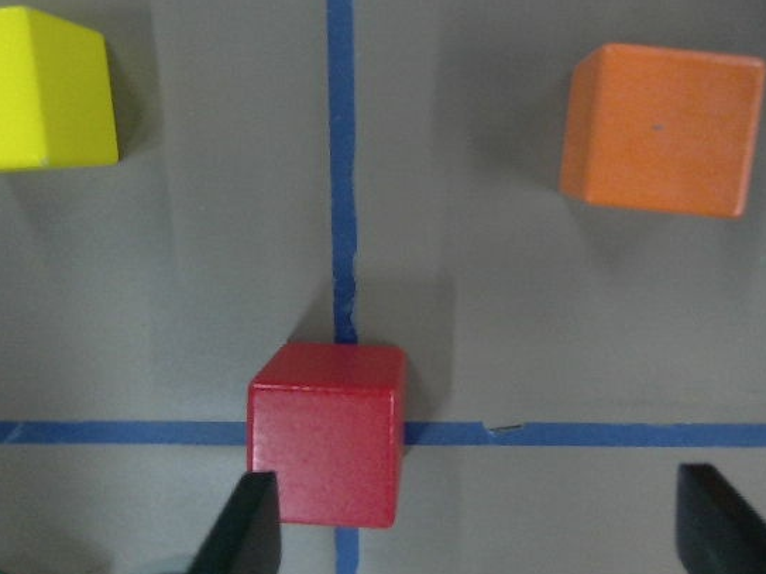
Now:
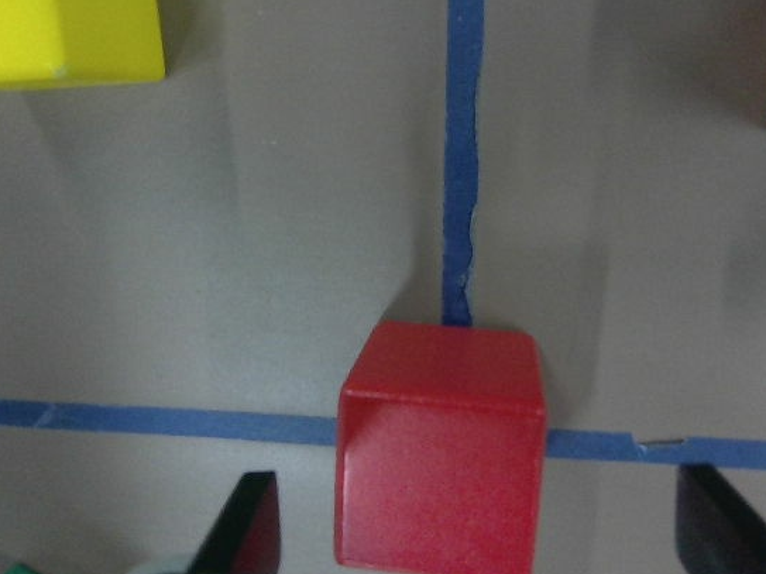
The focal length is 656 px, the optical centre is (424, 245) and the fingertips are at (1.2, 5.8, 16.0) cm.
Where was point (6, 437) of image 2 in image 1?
out of view
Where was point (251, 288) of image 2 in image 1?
[185, 320]
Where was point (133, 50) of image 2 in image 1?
[94, 142]
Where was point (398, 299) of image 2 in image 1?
[300, 325]
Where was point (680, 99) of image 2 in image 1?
[496, 173]
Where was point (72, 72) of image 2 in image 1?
[51, 162]
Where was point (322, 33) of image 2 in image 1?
[237, 128]
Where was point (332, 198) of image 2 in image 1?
[247, 249]
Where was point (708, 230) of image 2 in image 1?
[524, 265]
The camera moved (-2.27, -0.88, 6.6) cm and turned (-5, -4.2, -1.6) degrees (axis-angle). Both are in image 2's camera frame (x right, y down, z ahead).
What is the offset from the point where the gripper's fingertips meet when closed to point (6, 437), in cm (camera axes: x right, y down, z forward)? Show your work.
Match in image 1: out of view, so can't triangulate
Depth ~ 22.5 cm
Right of the camera = (x - centre x) * depth / focal length = (6 - 424) * 22.5 / 656 = -14.3 cm
Down from the camera = (y - centre y) * depth / focal length = (437 - 245) * 22.5 / 656 = 6.6 cm
Offset = (right, down, depth) - fingertips = (-14.3, 6.6, 22.5) - (1.2, 5.8, 16.0) = (-15.5, 0.8, 6.5) cm
Between the fingers? no
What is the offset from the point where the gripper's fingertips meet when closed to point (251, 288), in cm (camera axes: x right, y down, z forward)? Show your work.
Match in image 1: (185, 320)
Lens distortion: small
Corrected for the turn = (185, 320) rotated by (5, 4.2, 1.6) degrees = (238, 256)
Disparity in y = 256 - 288 = -32 px
Pixels from centre = 256 - 245 = 11 px
Depth = (focal length * move down - pixels from centre * move ahead) / disparity = (656 * (-0.88) - 11 * 6.6) / (-32) = (-577.28 - 72.6) / (-32) = -649.88 / (-32) = 20.3 cm
Right of the camera = (x - centre x) * depth / focal length = (251 - 424) * 20.3 / 656 = -5.4 cm
Down from the camera = (y - centre y) * depth / focal length = (288 - 245) * 20.3 / 656 = 1.3 cm
Offset = (right, down, depth) - fingertips = (-5.4, 1.3, 20.3) - (1.2, 5.8, 16.0) = (-6.6, -4.5, 4.3) cm
Between the fingers? no
